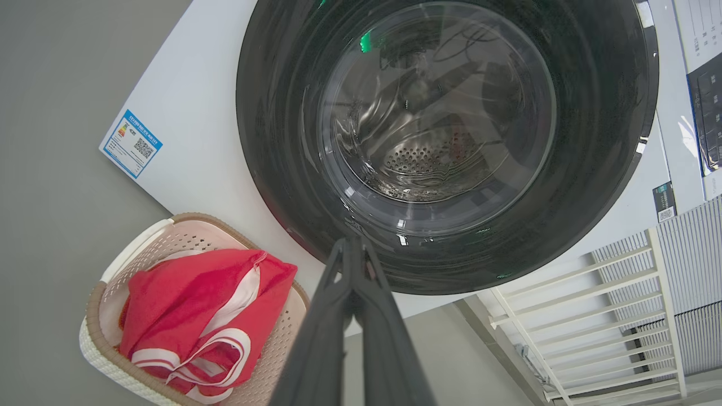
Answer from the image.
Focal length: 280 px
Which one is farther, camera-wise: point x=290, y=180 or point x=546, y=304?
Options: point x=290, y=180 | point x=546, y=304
point x=546, y=304
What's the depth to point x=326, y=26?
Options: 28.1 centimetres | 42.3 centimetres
28.1 centimetres
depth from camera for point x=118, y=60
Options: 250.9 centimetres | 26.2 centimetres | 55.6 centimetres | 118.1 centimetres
55.6 centimetres
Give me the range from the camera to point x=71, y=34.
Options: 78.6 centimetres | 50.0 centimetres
50.0 centimetres
